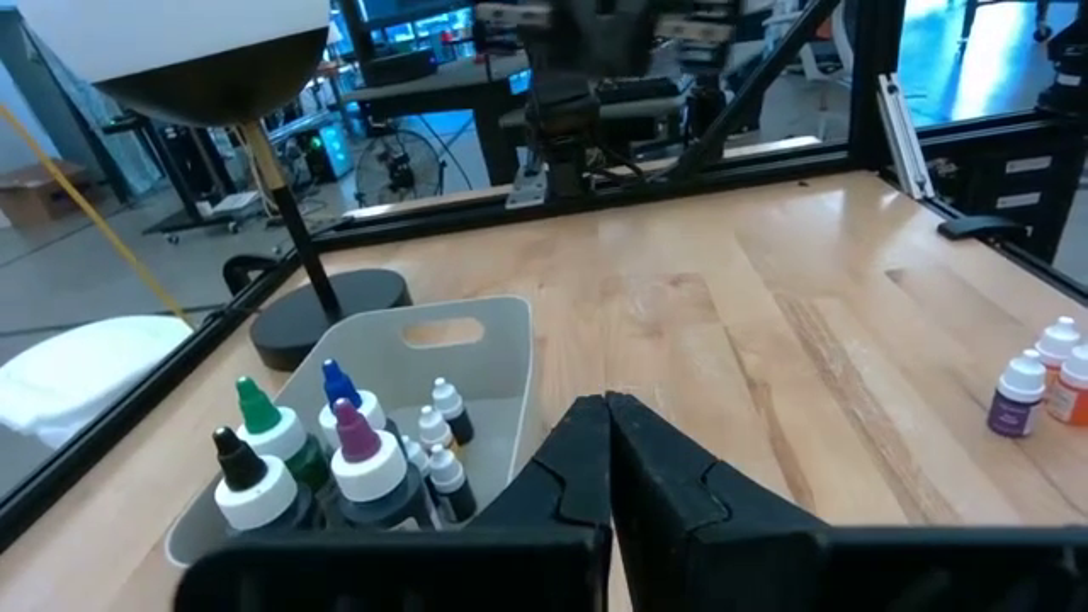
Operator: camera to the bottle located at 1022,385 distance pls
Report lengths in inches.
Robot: 11.0 inches
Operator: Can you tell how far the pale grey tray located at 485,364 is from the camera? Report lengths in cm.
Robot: 38.3 centimeters
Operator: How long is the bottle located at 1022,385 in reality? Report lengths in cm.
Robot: 4.8 centimeters
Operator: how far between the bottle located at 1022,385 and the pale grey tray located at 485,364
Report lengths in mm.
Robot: 304 millimeters
